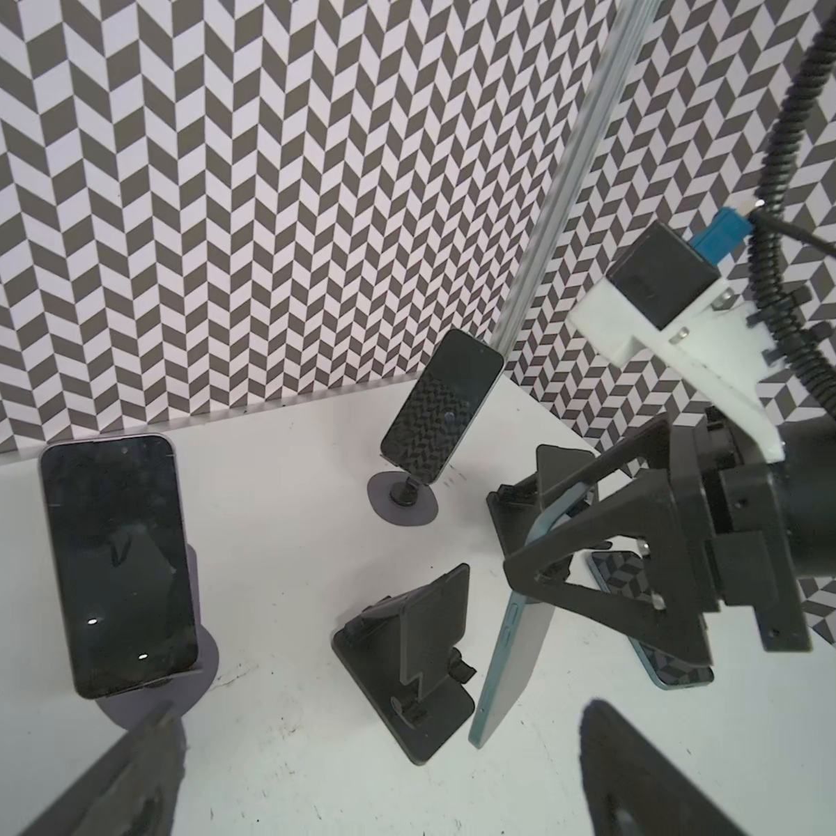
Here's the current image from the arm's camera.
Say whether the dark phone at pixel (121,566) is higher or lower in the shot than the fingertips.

In the shot, the dark phone at pixel (121,566) appears higher than the fingertips.

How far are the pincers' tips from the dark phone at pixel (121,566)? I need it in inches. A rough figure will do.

Approximately 10 in.

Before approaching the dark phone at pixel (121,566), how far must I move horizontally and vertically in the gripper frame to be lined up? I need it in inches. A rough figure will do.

It's 6 in left and 4 in down in the gripper's frame.

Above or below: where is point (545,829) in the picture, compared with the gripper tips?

Point (545,829) appears below the gripper tips in the picture.

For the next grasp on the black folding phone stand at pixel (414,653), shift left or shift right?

Right, that's it.

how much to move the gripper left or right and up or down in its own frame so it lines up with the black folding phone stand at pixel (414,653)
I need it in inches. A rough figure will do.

Move 1 in right and 7 in down.

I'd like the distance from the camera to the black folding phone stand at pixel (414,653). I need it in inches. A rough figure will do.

That's 13 in.

